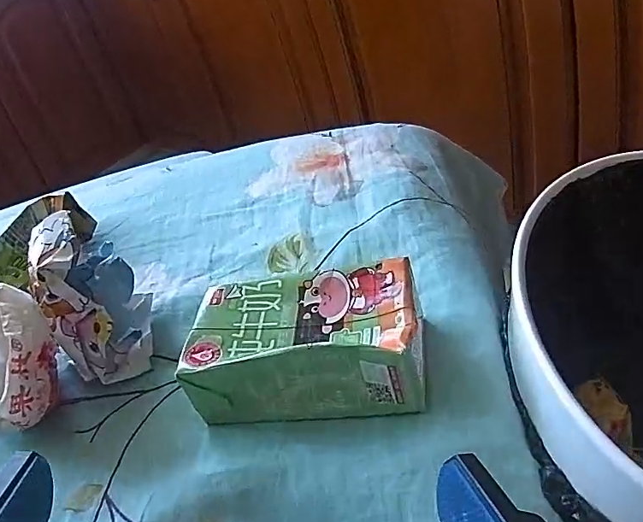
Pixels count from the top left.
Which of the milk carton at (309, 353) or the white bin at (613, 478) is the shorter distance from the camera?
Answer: the white bin
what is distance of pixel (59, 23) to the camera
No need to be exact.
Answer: 1316 mm
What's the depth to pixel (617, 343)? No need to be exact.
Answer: 258 mm
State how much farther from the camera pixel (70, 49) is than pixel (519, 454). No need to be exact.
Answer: 1217 mm
